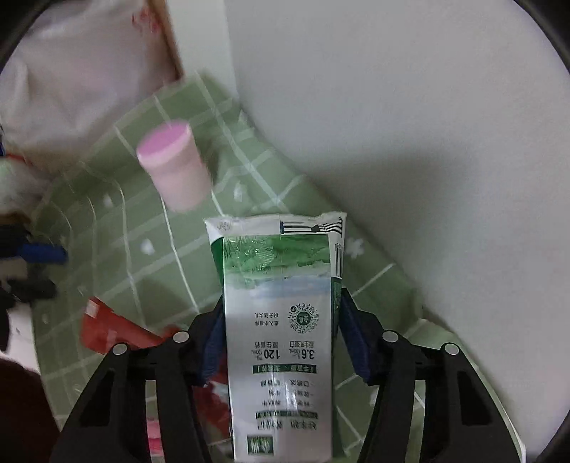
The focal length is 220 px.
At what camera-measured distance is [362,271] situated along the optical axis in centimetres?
13.1

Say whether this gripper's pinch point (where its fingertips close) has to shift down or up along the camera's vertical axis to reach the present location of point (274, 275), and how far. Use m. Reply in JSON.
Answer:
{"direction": "up", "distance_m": 0.021}

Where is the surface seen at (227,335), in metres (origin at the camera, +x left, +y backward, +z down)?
(0.025, -0.089, 0.043)

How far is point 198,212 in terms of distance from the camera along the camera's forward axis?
167mm

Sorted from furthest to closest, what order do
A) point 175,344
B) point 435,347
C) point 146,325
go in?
point 146,325 → point 435,347 → point 175,344

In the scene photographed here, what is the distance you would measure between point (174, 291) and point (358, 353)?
0.124 metres

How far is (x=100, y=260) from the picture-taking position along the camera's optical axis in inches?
5.93

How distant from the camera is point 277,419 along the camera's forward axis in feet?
0.224

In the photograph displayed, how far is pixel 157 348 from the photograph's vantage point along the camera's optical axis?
67 mm

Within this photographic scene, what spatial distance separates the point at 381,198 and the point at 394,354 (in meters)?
0.085

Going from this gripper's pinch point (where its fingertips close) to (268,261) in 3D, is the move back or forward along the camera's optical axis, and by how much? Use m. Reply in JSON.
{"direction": "back", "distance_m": 0.033}

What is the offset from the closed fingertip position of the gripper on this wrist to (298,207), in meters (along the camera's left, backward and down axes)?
(-0.008, -0.029, -0.060)

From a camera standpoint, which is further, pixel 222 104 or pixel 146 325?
pixel 222 104

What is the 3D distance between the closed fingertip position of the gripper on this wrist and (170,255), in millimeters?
93

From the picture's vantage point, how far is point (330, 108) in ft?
0.369

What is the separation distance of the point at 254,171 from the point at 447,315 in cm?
17.7

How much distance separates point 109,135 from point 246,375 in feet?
0.740

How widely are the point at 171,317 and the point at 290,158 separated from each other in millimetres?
154

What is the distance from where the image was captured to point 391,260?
0.409 ft

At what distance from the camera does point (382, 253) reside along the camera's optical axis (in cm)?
12.8

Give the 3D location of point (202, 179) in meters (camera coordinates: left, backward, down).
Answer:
(0.072, -0.178, -0.053)

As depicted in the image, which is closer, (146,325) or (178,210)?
(146,325)

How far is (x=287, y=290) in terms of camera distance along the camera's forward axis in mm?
93

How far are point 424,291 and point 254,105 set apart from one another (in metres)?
0.224

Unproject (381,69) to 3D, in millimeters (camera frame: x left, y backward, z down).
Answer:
(-42, -67, -74)

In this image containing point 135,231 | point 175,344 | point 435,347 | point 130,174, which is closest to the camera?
point 175,344

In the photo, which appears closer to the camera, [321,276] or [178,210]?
[321,276]
